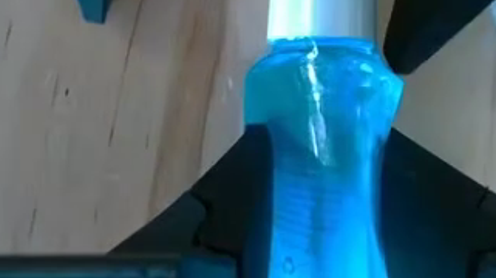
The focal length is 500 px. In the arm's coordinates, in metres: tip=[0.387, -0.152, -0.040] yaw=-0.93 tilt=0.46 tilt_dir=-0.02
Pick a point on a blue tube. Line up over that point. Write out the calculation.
Blue tube: at (314, 192)
Where the gripper would land: (317, 157)
Error right in the image ≈ -0.007 m
Error up in the image ≈ -0.003 m
Image right, in the arm's axes = (cos(yaw), sin(yaw)) = (cos(-0.93), sin(-0.93)) = (0.598, -0.802)
Image up, in the arm's axes = (-sin(yaw), cos(yaw)) = (0.802, 0.598)
Move = error right * image right + error up * image up = -0.007 * (0.598, -0.802) + (-0.003) * (0.802, 0.598) = (-0.007, 0.004) m
Target = tip + move = (0.387, -0.152) + (-0.007, 0.004) = (0.380, -0.148) m
Distance to move = sqrt((-0.007)^2 + 0.004^2) = 0.008 m
Lined up to begin with (within 0.02 m)? 0.008 < 0.02, so yes
